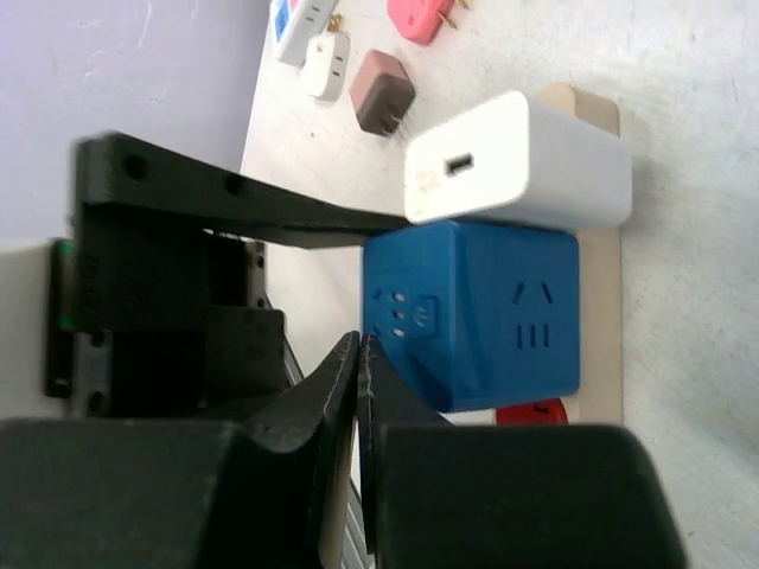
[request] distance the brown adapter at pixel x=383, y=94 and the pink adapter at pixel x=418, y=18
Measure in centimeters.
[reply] It comes to 5.0 centimeters.
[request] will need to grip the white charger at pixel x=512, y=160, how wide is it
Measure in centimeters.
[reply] Somewhere near 3.7 centimeters.
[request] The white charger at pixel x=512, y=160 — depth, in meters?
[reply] It's 0.129 meters away.
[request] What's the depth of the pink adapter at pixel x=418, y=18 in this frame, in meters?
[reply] It's 0.295 meters away.
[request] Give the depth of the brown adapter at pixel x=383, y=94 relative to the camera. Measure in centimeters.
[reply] Roughly 31.6 centimeters.
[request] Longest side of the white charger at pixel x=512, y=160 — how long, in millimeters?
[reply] 76 millimeters.
